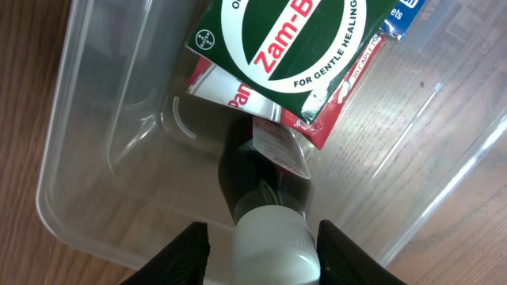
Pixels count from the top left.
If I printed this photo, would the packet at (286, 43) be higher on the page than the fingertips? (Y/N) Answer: Y
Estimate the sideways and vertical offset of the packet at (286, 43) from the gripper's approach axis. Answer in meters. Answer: right 0.013 m and up 0.063 m
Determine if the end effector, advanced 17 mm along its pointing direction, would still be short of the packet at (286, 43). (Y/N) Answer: Y
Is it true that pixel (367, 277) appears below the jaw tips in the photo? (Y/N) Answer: Y
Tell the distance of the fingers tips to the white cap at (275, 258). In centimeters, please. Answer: 2.2 cm
